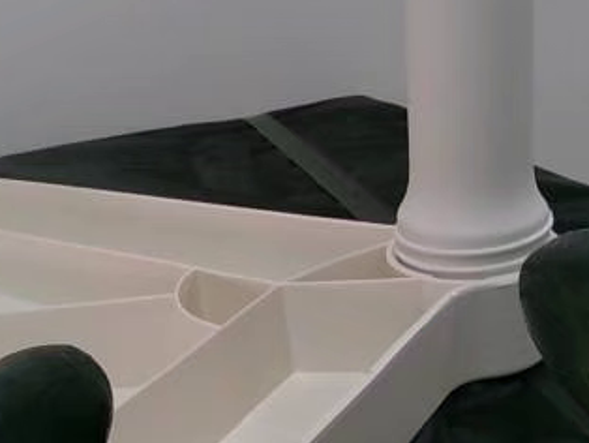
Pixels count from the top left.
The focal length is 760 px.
Straight-line distance, point (218,434) to point (212,348) (inches)?

1.0 inches

Estimate the real-world distance between point (289,365) and point (321,122). Measure in inches.

15.2 inches

In this picture, how far from the camera is point (518,423) (inches)?

8.7 inches

Guess how far point (289,365) is from the lens. Measure in inches.

9.6 inches

Estimate how far from the lens point (518,102) is. Measure in inches.

8.6 inches

From the camera's point of view, which is nearer: point (321,122) or point (212,348)?

point (212,348)

